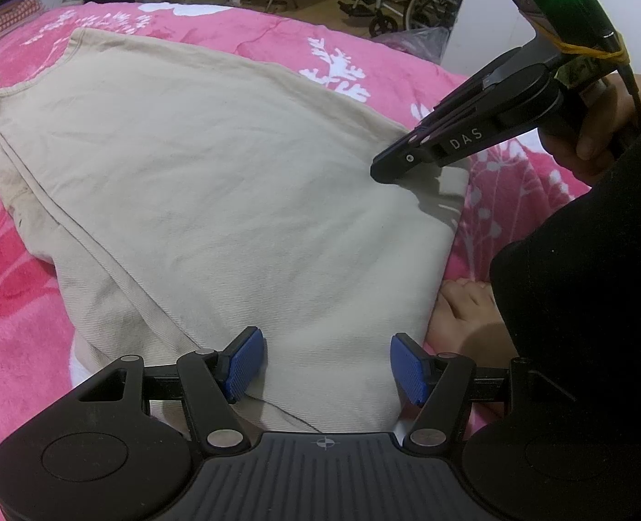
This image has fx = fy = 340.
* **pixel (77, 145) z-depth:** 19.2 centimetres.
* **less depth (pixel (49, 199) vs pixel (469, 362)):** Pixel (469, 362).
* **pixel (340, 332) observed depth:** 16.7 centimetres.
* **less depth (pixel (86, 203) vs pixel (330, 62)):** Pixel (86, 203).
